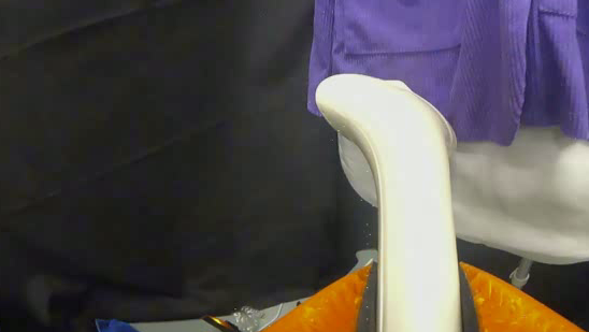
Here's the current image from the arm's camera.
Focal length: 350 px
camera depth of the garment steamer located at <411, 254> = 0.116m
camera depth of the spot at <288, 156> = 1.044m
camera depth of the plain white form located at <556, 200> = 0.223m
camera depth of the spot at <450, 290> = 0.106m
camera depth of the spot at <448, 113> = 0.262m
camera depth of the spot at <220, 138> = 0.930m
